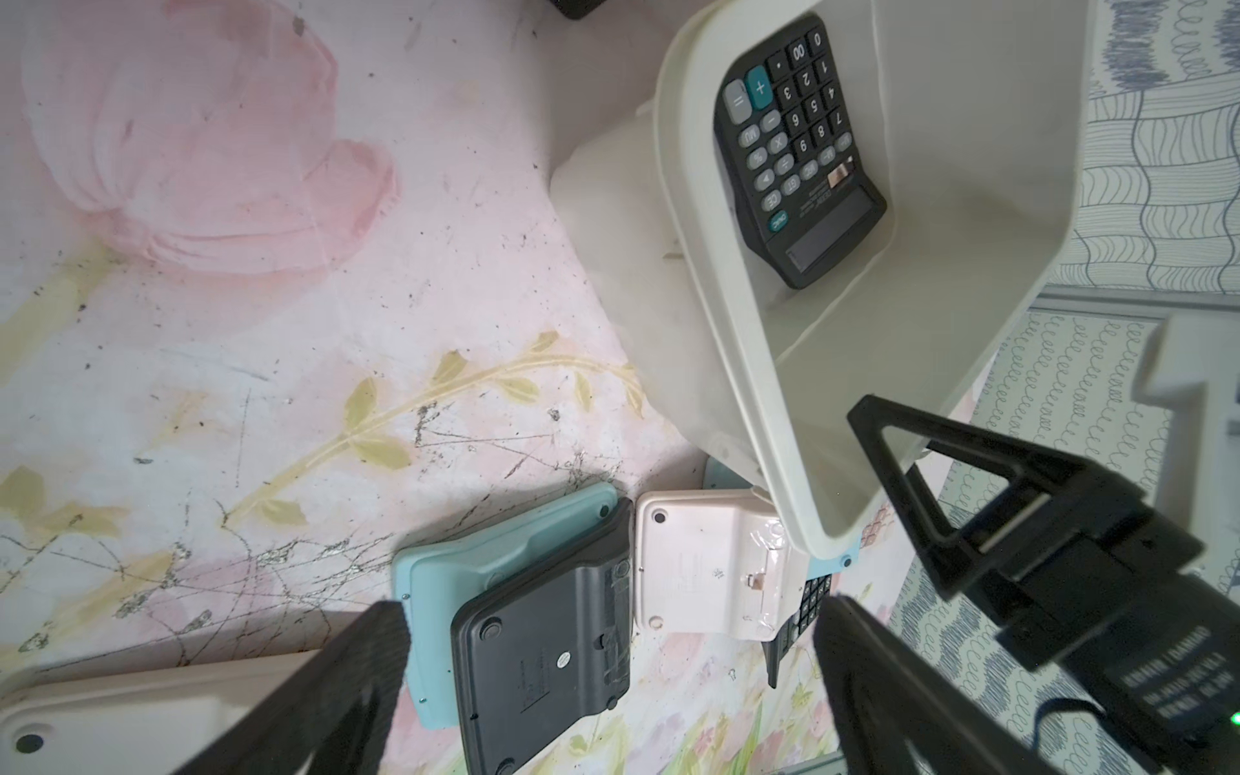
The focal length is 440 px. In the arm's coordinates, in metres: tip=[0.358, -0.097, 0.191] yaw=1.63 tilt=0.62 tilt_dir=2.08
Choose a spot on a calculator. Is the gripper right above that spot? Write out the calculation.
Calculator: pixel (811, 205)
Going straight down, the gripper lands at: (438, 415)
Error right in the image ~ 0.256 m
Error up in the image ~ 0.115 m
Image right, in the arm's axes = (cos(yaw), sin(yaw)) = (cos(1.63), sin(1.63)) = (-0.059, 0.998)
Image up, in the arm's axes = (-sin(yaw), cos(yaw)) = (-0.998, -0.059)
Move = error right * image right + error up * image up = 0.256 * (-0.059, 0.998) + 0.115 * (-0.998, -0.059) = (-0.130, 0.249) m
Target = tip + move = (0.358, -0.097) + (-0.130, 0.249) = (0.228, 0.152) m
Distance to move = sqrt((-0.130)**2 + 0.249**2) = 0.281 m
Lined up (within 0.02 m)? 0.281 >= 0.02, so no
